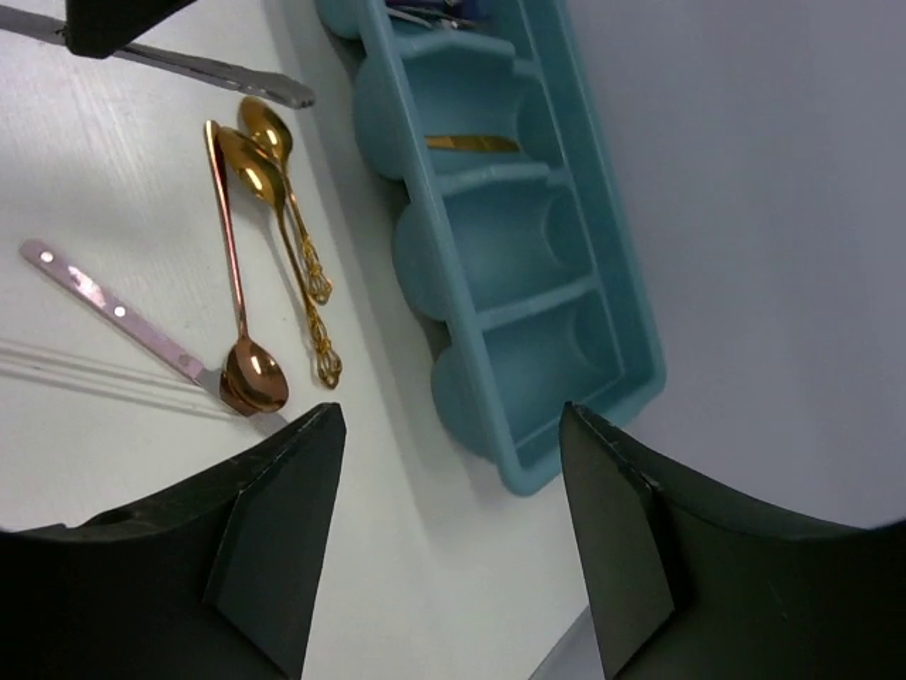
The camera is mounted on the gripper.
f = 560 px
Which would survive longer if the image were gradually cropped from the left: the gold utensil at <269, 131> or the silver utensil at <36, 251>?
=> the gold utensil
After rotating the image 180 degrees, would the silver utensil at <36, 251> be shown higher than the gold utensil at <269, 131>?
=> yes
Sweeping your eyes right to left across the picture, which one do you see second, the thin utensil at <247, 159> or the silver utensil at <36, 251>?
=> the silver utensil
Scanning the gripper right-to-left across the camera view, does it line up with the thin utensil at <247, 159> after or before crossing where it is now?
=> after
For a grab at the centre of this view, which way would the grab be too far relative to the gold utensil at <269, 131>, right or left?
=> right
